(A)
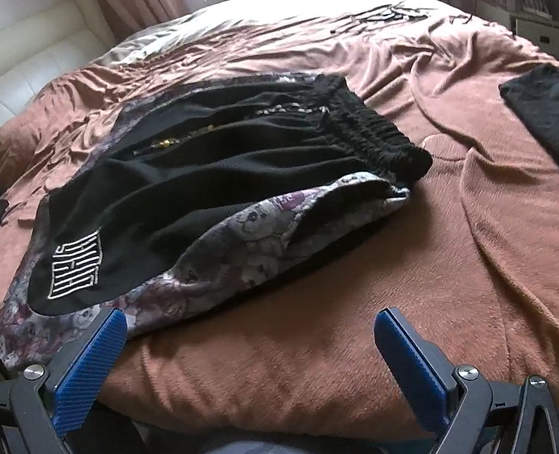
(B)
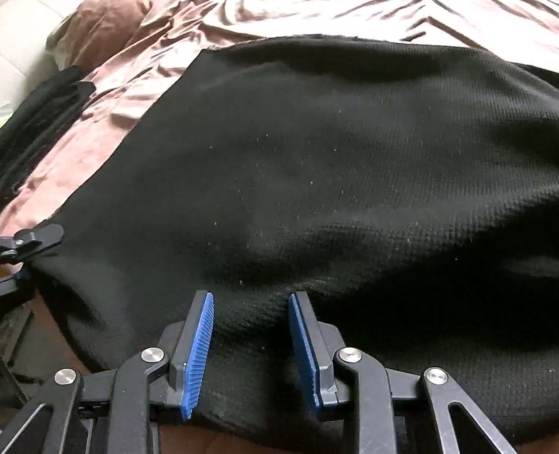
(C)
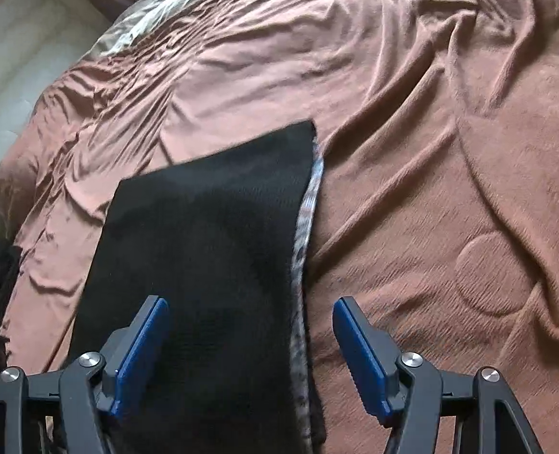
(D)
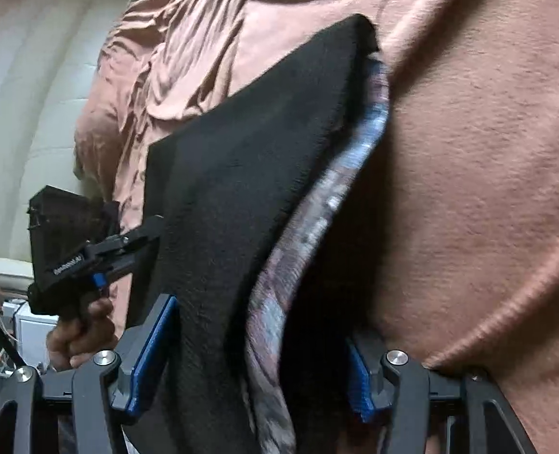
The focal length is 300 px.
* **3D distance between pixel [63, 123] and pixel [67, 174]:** 185 millimeters
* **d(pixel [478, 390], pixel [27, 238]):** 1080 millimeters
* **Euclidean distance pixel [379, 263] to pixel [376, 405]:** 53 millimeters
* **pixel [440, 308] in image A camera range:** 164 millimeters
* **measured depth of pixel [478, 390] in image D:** 59 millimeters
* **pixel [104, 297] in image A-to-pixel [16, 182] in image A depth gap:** 374 millimeters
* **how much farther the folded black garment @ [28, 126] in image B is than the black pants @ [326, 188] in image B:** 169 millimeters
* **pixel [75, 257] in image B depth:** 158 millimeters
